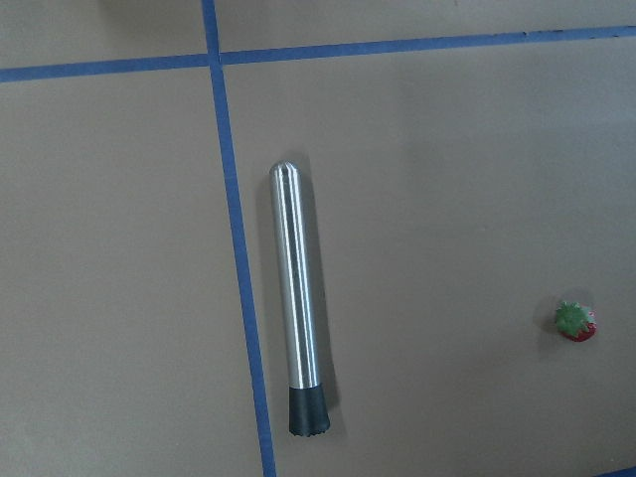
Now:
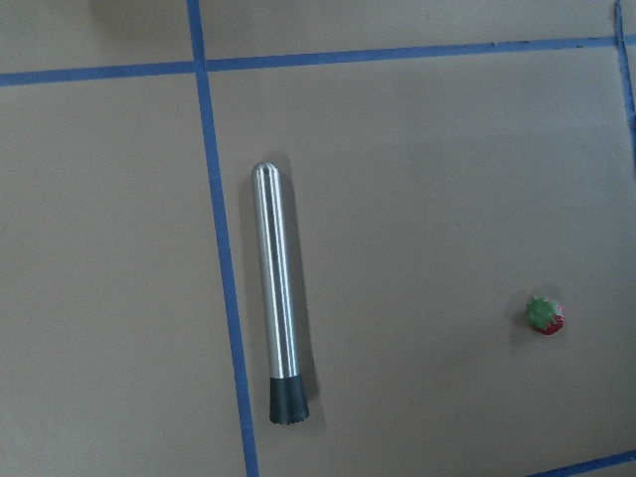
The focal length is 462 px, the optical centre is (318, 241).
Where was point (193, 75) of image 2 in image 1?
[207, 68]
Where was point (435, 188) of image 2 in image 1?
[462, 187]
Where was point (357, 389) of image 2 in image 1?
[379, 397]
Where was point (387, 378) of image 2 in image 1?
[410, 386]
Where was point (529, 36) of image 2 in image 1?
[563, 24]
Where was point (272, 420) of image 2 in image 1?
[292, 432]
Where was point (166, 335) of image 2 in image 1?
[181, 342]
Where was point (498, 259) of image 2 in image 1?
[527, 263]
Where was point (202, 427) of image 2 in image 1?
[219, 437]
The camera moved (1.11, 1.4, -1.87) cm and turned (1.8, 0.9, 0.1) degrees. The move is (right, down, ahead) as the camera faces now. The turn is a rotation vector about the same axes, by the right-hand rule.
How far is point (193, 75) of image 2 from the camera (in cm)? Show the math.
Match in image 1: (207, 68)
Lens distortion: small
Without the rotation = (207, 68) rotated by (-1.8, -0.9, -0.1) degrees = (200, 84)
Parallax in y = 84 − 75 = 9 px, too small to triangulate
Depth ≈ 38.2 cm
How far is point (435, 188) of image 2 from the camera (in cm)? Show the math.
Match in image 1: (462, 187)
Lens distortion: small
Without the rotation = (462, 187) rotated by (-1.8, -0.9, -0.1) degrees = (454, 202)
Parallax in x = 454 − 435 = 19 px
Pixels from centre = 454 − 318 = 136 px
Depth = (focal length × move right − pixels from centre × move ahead) ÷ parallax = (462 × 1.11 − 136 × (-1.87)) ÷ 19 = (512.82 − (-254.32)) ÷ 19 = 767.14 ÷ 19 = 40.4 cm
